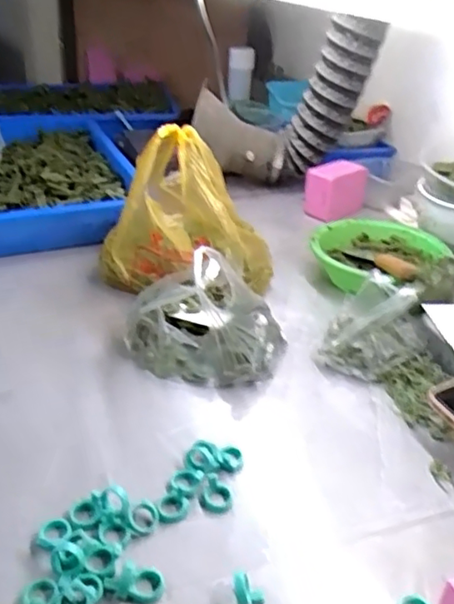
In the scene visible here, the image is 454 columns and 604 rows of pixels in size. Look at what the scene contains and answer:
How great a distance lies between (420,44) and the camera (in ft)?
3.704

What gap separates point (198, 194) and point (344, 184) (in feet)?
1.368

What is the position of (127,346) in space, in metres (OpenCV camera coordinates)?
(-0.123, 0.055, 0.739)

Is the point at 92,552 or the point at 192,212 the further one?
the point at 192,212

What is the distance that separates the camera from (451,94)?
1219 mm

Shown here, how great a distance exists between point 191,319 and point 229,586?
1.108 ft

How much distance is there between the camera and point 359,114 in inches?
50.69

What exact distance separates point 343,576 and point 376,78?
1000 mm

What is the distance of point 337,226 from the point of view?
39.12 inches

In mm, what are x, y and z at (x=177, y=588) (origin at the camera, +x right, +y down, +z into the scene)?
(-40, 229, 482)

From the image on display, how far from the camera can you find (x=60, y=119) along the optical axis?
1.423 m

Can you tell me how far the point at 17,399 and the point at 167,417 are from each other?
17.3 cm

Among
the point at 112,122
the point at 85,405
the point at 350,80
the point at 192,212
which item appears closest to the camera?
the point at 85,405

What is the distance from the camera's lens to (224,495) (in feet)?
1.833

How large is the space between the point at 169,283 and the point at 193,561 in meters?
0.317

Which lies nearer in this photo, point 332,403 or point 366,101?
point 332,403

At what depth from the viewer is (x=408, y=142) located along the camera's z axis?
1310mm

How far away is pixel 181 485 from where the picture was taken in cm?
56.3

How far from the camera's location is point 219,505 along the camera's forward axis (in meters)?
0.551

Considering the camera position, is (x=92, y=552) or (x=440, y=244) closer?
(x=92, y=552)

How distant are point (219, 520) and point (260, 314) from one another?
27.3cm

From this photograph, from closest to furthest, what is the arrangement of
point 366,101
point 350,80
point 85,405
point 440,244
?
1. point 85,405
2. point 440,244
3. point 350,80
4. point 366,101

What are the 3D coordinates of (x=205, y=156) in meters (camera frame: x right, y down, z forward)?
(-0.032, -0.216, 0.884)
